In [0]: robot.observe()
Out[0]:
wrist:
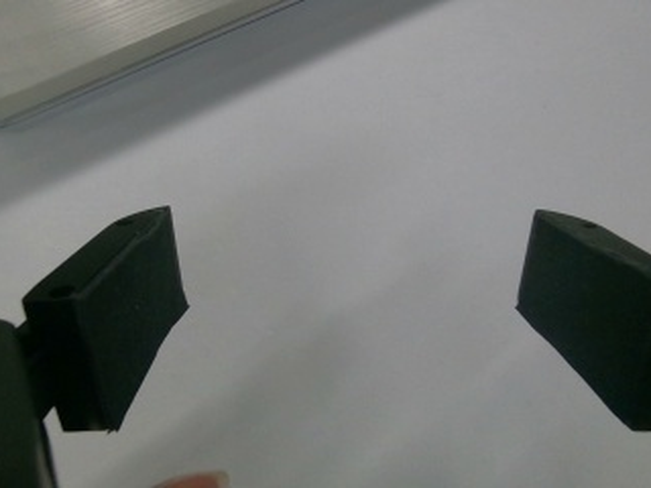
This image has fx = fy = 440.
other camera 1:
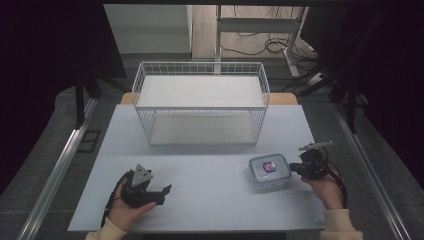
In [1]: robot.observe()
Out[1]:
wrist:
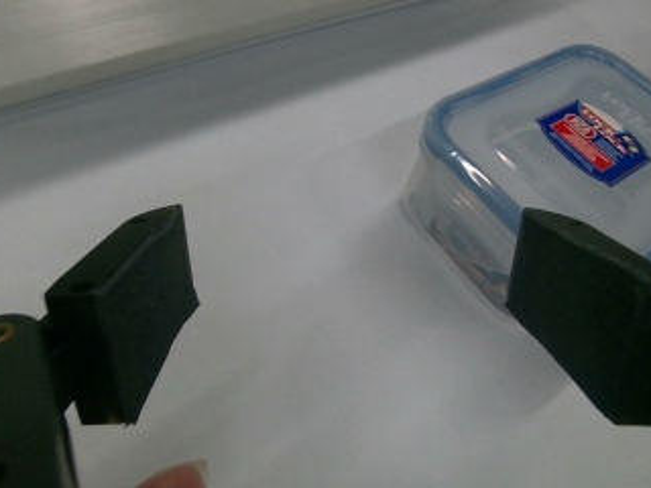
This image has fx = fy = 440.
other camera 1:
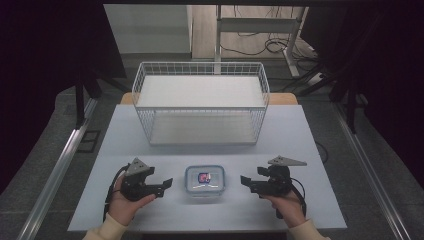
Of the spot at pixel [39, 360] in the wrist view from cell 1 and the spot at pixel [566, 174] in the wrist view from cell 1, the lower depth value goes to the spot at pixel [39, 360] in the wrist view from cell 1.
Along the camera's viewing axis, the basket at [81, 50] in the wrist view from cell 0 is 19.7 cm out.
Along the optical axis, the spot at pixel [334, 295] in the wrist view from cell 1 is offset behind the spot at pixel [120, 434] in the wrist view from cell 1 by 4.0 cm.
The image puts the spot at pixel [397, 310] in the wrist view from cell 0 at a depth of 15.1 cm.
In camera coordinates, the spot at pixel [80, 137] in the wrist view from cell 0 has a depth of 18.9 cm.
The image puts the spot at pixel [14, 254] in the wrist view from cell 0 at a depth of 15.8 cm.
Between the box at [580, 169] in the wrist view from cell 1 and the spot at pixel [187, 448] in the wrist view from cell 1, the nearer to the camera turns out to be the spot at pixel [187, 448] in the wrist view from cell 1.
